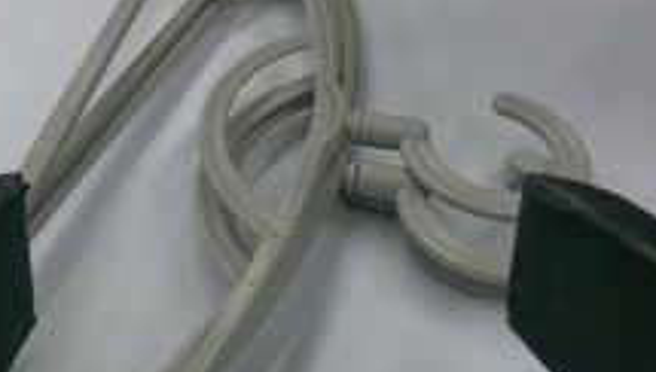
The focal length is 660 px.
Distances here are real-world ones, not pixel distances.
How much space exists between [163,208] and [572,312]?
0.193 m

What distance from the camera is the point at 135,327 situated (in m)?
0.219

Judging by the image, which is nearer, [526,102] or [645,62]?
[526,102]

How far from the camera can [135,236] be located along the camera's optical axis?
0.816 feet

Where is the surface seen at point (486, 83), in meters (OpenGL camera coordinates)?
(0.072, 0.048, -0.323)

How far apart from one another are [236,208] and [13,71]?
7.09 inches

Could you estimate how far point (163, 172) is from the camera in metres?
0.274

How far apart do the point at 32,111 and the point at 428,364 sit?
0.214 meters

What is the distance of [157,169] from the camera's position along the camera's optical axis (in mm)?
276

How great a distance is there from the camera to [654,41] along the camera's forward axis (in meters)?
0.348

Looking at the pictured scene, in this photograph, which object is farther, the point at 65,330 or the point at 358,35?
the point at 358,35

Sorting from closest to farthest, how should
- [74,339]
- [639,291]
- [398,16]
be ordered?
1. [639,291]
2. [74,339]
3. [398,16]

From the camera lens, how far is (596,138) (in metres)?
0.296

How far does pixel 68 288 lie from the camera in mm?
229

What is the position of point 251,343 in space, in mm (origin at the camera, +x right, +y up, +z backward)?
(-26, -51, -218)

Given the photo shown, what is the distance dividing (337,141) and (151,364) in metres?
0.103

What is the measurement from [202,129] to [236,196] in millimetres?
41

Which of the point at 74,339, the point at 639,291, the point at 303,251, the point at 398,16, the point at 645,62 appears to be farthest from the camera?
the point at 398,16

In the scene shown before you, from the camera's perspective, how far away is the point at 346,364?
0.215 metres

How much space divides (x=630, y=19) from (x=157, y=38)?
0.790 feet

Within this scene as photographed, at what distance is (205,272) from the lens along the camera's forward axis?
0.238 m

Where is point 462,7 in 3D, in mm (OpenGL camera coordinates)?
(71, 97, -373)

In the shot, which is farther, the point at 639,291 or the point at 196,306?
the point at 196,306
